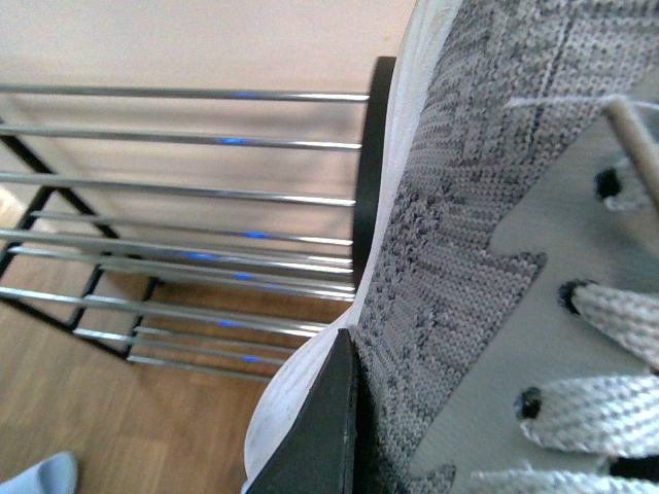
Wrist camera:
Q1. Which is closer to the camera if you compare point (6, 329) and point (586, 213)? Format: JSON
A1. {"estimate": "point (586, 213)"}

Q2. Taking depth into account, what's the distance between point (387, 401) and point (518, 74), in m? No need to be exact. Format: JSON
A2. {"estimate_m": 0.06}

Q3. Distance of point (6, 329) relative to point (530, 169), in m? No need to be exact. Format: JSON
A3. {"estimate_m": 1.06}

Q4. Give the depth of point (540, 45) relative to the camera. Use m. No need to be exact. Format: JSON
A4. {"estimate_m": 0.06}

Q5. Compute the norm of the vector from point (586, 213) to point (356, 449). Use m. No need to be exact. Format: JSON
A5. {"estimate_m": 0.06}

